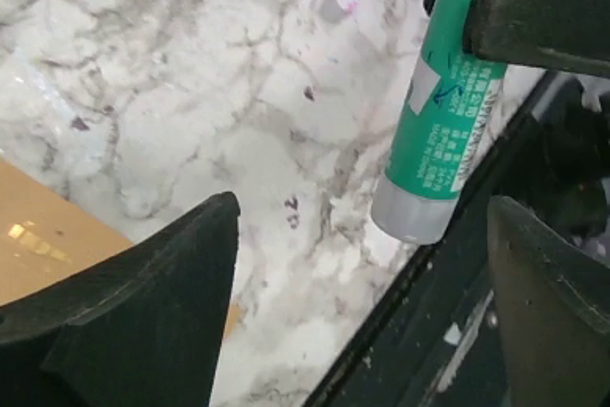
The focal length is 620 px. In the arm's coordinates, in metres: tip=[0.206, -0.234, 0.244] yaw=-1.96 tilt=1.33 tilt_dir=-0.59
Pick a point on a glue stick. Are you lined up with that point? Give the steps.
Glue stick: pixel (453, 93)
Going straight down, the gripper lands at: (362, 209)
Gap right in the picture ~ -0.002 m
Gap up in the picture ~ 0.019 m
Picture right, in the arm's axes = (cos(yaw), sin(yaw)) = (cos(-1.96), sin(-1.96)) = (-0.379, -0.925)
Picture up, in the arm's axes = (-sin(yaw), cos(yaw)) = (0.925, -0.379)
Move = gap right * picture right + gap up * picture up = -0.002 * (-0.379, -0.925) + 0.019 * (0.925, -0.379) = (0.018, -0.005) m
Goal = tip + move = (0.206, -0.234) + (0.018, -0.005) = (0.224, -0.239) m
Length of the move = sqrt(0.018**2 + (-0.005)**2) = 0.019 m
Lined up (within 0.02 m)? 0.019 < 0.02, so yes
